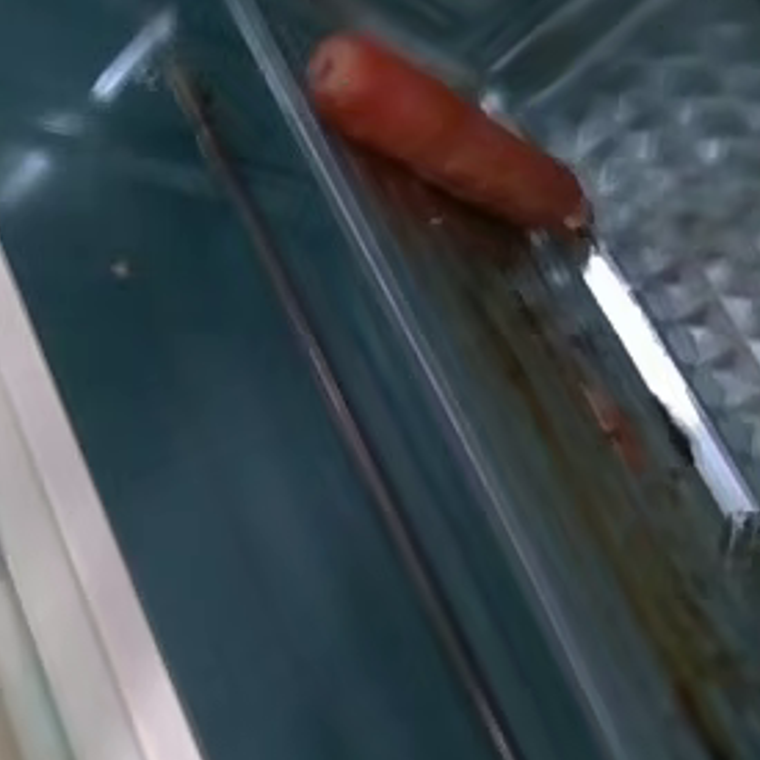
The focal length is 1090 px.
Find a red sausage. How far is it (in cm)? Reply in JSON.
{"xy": [374, 95], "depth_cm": 23.7}
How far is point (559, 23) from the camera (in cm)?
34.7
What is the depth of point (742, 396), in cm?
32.5
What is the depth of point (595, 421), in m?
0.307
